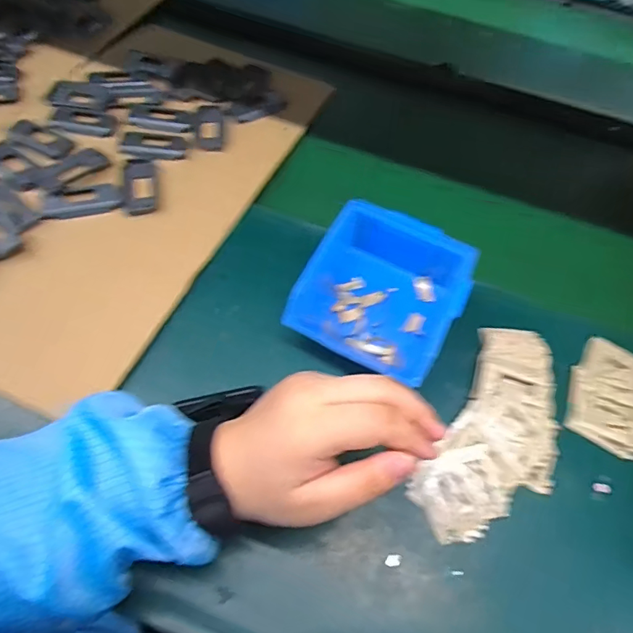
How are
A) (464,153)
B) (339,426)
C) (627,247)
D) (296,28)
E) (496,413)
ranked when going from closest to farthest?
(339,426)
(496,413)
(627,247)
(296,28)
(464,153)

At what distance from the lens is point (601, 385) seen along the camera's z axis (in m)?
0.425

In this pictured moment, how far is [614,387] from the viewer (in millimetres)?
424

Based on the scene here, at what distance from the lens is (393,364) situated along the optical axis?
0.419 metres

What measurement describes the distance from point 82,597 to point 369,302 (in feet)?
0.976

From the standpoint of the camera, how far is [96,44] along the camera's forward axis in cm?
58.0

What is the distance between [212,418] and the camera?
339mm

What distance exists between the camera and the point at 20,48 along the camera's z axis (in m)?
0.552

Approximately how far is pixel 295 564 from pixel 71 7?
0.710 metres

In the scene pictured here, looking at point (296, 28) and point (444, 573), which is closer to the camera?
point (444, 573)

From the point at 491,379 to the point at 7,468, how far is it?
1.182 feet

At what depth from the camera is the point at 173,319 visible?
42.9 cm

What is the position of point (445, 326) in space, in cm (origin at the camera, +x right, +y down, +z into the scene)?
(10.2, 0.7, 37.9)

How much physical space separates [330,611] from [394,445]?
15.7cm

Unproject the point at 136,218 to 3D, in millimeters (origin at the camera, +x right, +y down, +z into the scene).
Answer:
(-180, -99, 476)

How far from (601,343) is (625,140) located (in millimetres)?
375

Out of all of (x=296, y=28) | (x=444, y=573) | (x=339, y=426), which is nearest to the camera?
(x=339, y=426)

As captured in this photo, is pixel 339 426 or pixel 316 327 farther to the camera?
pixel 316 327

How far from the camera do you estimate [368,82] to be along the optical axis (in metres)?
0.656

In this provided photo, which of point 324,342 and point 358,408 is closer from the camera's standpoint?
point 358,408

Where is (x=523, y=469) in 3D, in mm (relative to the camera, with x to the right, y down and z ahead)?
(163, 119, 387)

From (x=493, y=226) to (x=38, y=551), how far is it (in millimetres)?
510

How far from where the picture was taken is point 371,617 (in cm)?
34.6
